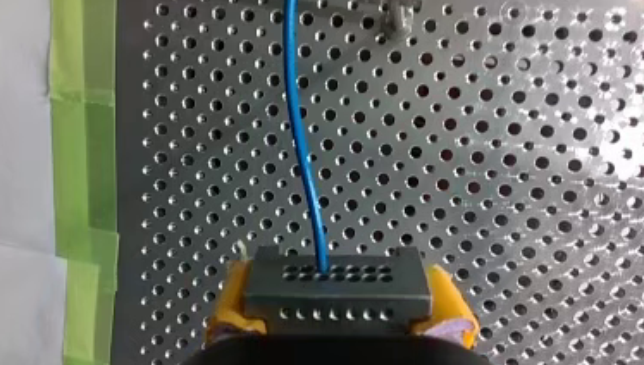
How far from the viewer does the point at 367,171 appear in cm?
35.3

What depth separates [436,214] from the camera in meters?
0.356

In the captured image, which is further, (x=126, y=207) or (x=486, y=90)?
(x=126, y=207)

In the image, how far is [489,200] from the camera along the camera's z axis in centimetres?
34.6

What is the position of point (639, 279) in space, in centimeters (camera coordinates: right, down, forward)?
(20.8, 6.4, 33.5)

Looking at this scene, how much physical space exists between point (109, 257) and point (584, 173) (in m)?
0.341

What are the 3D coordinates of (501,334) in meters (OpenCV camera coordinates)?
(0.124, 0.105, 0.353)

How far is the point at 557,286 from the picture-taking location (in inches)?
13.64

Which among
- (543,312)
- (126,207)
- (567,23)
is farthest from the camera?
(126,207)

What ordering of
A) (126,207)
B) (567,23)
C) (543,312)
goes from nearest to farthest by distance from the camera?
(567,23), (543,312), (126,207)

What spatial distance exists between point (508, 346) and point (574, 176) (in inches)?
4.88

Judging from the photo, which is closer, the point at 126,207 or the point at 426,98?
the point at 426,98

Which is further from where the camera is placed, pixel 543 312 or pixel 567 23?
pixel 543 312

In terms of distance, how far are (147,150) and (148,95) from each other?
0.039m

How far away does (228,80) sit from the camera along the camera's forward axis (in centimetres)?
36.0

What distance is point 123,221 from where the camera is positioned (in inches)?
15.27

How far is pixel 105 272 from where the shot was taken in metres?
0.396

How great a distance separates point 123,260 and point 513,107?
0.299m

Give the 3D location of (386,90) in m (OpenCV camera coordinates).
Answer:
(0.043, -0.061, 0.345)

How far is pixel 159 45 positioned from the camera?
0.369m

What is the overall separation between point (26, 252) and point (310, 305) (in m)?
0.370

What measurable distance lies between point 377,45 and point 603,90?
143 millimetres

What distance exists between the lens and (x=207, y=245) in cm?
38.1
